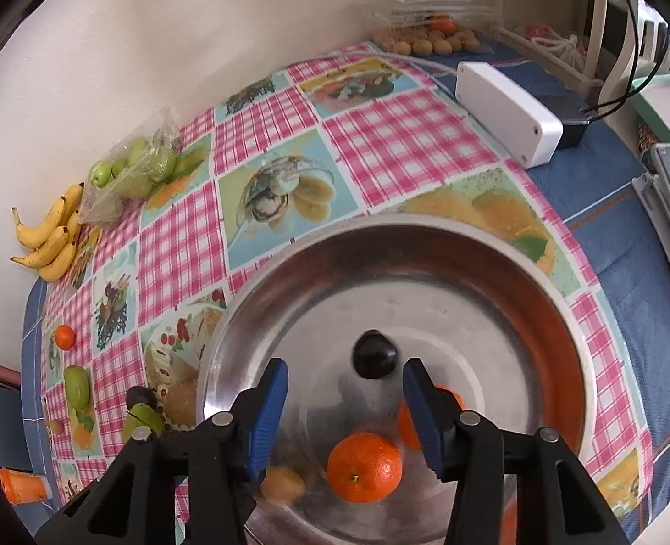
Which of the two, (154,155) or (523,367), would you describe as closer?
(523,367)

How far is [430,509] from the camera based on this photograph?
117mm

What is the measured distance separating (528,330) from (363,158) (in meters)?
0.18

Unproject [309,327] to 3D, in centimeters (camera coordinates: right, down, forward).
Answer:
(-1.7, 3.6, 18.1)

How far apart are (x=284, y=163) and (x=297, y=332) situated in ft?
0.52

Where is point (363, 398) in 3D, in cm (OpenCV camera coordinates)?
(1.7, 7.6, 15.7)

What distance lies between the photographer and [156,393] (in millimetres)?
199

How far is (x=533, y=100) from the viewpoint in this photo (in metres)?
0.15

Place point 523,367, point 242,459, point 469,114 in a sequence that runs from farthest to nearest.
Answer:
1. point 469,114
2. point 523,367
3. point 242,459

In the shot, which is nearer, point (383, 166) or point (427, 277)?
point (427, 277)

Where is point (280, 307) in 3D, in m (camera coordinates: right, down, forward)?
(-0.035, 0.022, 0.180)

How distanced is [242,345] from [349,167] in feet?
0.53

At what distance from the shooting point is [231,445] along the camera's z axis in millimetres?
66

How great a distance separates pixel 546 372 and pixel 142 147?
0.52m

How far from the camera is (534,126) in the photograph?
0.15 m

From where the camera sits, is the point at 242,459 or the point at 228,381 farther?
the point at 228,381

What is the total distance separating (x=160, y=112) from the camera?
0.32 meters

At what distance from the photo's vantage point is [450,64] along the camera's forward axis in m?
0.26

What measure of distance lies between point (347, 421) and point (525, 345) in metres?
0.12

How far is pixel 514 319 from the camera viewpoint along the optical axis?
0.460ft

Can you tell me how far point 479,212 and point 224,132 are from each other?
1.018 feet

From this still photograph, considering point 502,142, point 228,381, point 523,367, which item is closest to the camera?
point 523,367

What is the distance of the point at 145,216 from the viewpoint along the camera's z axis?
291mm
